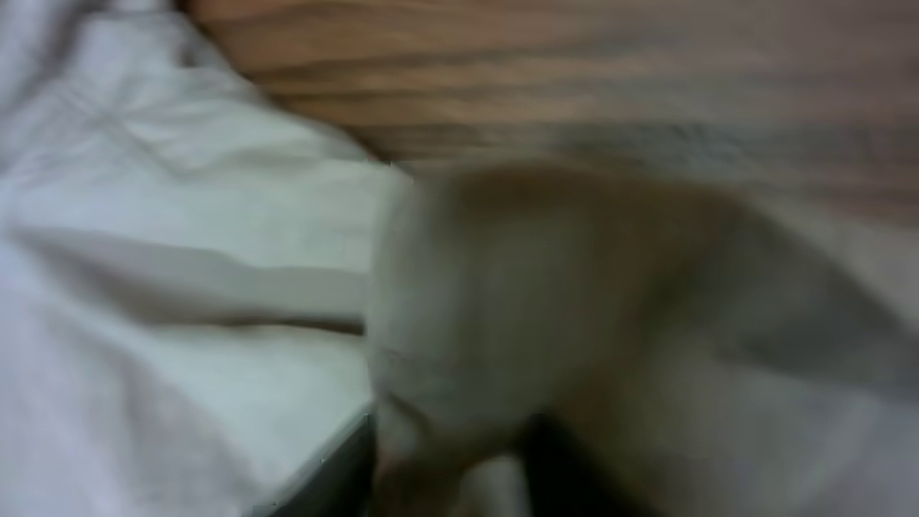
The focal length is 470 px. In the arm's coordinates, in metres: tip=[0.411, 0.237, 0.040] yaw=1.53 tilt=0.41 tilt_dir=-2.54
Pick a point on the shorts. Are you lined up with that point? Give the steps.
Shorts: pixel (488, 287)
Where the gripper would land: (454, 427)
Gap right in the picture ≈ 0.001 m
Gap up in the picture ≈ 0.024 m
Picture right, in the arm's axes = (cos(yaw), sin(yaw)) = (cos(1.53), sin(1.53)) = (0.041, 0.999)
Picture up, in the arm's axes = (-sin(yaw), cos(yaw)) = (-0.999, 0.041)
Move = gap right × picture right + gap up × picture up = 0.001 × (0.041, 0.999) + 0.024 × (-0.999, 0.041) = (-0.024, 0.002) m
New position = tip + move = (0.411, 0.237) + (-0.024, 0.002) = (0.387, 0.239) m
Distance to move = √((-0.024)² + 0.002²) = 0.024 m
Lined up (within 0.02 m)? 0.024 ≥ 0.02, so no
